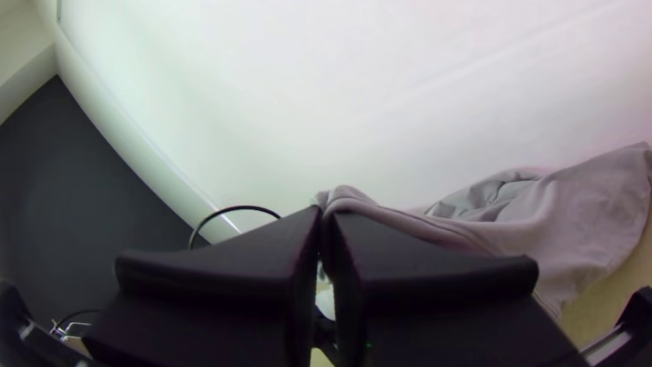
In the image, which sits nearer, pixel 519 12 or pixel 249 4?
pixel 519 12

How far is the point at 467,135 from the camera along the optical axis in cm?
43.6

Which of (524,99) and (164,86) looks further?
(164,86)

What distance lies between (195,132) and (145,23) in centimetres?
33.7

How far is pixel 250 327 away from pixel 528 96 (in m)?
0.446

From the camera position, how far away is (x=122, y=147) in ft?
4.054

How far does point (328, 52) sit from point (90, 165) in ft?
5.004

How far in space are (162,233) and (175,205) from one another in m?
0.226

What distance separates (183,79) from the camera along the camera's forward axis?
0.626 meters

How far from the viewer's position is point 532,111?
35.1 cm

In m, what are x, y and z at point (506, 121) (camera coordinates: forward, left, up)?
(0.384, -0.275, 0.085)

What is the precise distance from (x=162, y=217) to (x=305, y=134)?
51.64 inches

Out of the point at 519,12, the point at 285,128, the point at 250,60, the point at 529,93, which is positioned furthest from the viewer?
the point at 285,128

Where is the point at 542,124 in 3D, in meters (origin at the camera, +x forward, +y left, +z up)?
(0.355, -0.328, 0.075)

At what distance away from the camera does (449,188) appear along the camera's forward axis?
0.532 meters

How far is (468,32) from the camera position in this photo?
317 mm

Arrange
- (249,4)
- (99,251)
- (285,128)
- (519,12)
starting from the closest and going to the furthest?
(519,12) < (249,4) < (285,128) < (99,251)

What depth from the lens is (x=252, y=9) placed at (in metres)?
0.417

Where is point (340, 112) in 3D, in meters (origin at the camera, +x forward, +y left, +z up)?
(0.516, -0.026, 0.126)

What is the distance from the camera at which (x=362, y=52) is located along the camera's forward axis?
1.341 ft

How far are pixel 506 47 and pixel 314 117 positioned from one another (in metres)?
0.359

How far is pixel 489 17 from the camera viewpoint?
11.34 inches

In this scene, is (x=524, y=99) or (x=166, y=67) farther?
(x=166, y=67)
